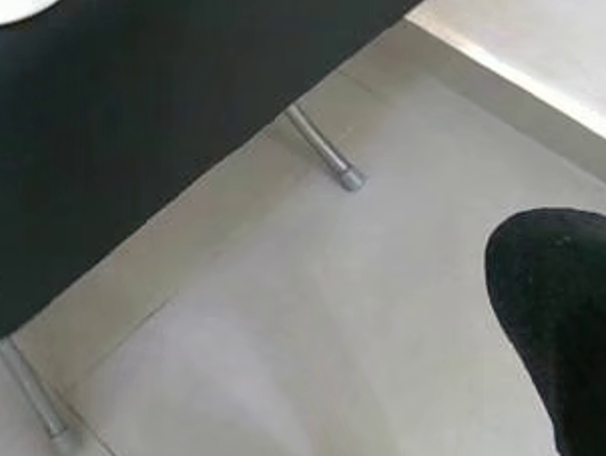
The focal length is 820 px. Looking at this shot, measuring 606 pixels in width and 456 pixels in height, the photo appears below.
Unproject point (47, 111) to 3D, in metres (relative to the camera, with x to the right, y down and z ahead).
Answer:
(-0.075, -0.034, 0.232)

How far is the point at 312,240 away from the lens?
3.411ft

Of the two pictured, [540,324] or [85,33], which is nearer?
[540,324]

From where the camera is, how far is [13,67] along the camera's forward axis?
0.707 ft

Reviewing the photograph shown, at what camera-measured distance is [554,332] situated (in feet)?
0.30

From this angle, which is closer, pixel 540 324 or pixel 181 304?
pixel 540 324

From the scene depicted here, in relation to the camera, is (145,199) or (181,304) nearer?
(145,199)

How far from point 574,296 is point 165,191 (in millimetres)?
229

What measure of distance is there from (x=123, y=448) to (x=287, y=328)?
0.756 feet

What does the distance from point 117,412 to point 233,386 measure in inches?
5.20

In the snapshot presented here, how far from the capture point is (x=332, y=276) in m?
1.01

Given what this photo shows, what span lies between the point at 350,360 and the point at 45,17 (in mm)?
776

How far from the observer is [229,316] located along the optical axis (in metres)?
0.98

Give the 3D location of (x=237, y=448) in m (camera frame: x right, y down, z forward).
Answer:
(-0.072, 0.235, 0.895)

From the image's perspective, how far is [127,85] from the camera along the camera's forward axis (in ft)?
0.83

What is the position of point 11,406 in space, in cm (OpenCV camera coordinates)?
(-32.7, 20.1, 89.6)

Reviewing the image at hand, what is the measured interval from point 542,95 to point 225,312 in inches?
18.74

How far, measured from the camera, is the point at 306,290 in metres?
1.00

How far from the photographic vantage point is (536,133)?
1086 mm

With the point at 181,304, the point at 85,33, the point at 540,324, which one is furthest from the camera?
the point at 181,304

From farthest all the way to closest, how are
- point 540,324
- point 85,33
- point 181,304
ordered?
point 181,304 > point 85,33 > point 540,324

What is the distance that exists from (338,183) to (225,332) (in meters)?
0.25

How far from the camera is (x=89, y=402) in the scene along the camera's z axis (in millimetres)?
904
